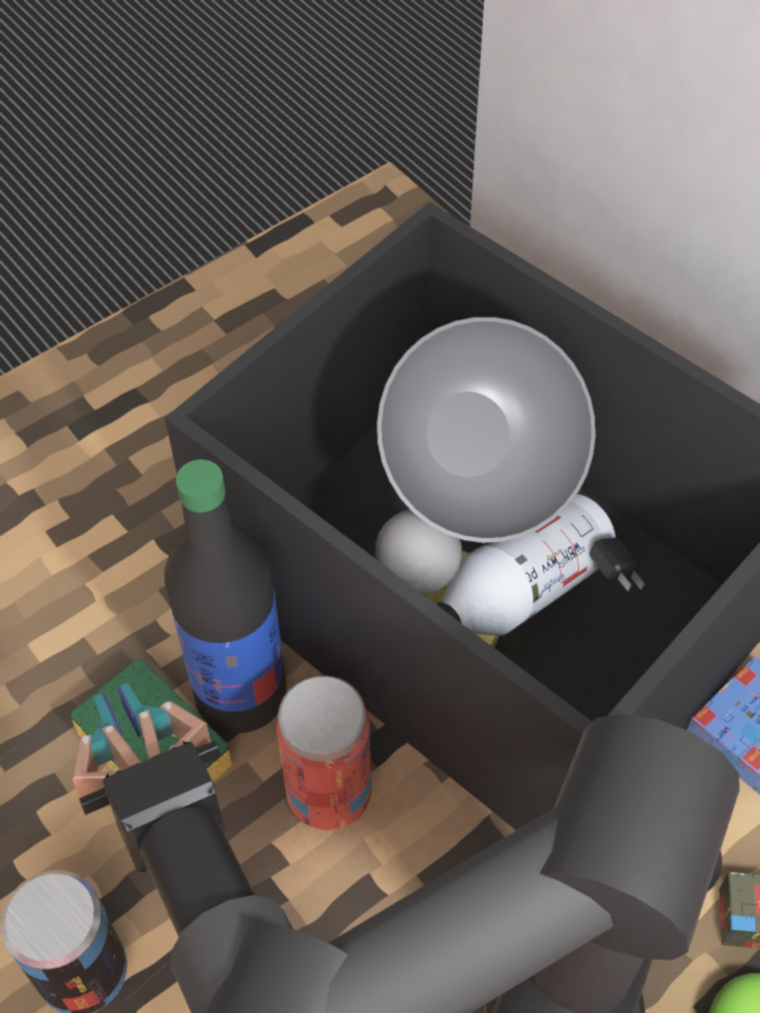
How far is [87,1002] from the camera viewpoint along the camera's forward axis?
999 millimetres

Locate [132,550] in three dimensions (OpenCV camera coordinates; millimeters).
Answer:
(-217, 39, 1245)

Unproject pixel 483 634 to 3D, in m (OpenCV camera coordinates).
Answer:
(0.083, 0.103, 1.149)

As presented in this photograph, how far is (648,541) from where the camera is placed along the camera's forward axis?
4.078 feet

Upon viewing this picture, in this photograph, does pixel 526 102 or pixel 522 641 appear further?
pixel 526 102

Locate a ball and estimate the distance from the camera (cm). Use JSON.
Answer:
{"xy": [418, 552], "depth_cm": 106.5}

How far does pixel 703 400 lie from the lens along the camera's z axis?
1077mm

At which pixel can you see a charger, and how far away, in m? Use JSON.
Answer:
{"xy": [616, 562], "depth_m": 1.117}

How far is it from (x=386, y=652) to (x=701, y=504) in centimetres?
30.4

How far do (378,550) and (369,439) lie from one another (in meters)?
0.24

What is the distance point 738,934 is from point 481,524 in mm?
350

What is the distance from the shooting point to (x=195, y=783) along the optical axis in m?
0.80

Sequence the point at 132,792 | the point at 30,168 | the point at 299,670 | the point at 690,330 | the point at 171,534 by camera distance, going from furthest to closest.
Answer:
the point at 30,168 > the point at 690,330 > the point at 171,534 > the point at 299,670 > the point at 132,792

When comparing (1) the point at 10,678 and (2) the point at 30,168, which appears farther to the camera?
(2) the point at 30,168

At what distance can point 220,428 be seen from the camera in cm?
109.8

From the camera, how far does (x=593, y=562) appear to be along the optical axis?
115.4 cm

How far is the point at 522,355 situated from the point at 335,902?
0.44m

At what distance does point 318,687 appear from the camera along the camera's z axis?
1.01 meters

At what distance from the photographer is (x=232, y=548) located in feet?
3.18
